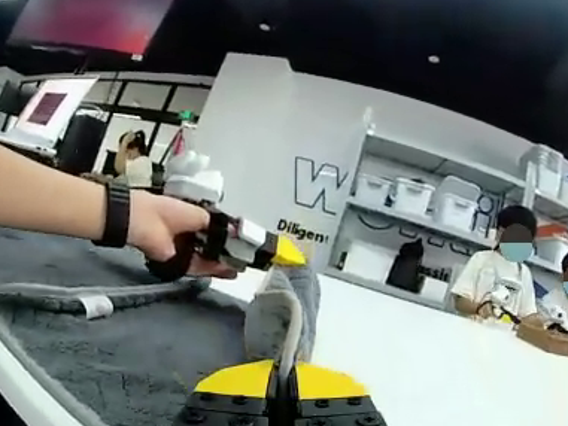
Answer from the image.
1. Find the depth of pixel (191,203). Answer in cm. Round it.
Roughly 35 cm.
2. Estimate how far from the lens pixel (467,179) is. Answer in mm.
The camera is 2456 mm from pixel (467,179).
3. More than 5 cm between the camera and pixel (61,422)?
Yes
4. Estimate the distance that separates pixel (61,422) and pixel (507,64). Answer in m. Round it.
Straight line: 3.00 m.
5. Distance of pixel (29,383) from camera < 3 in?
No
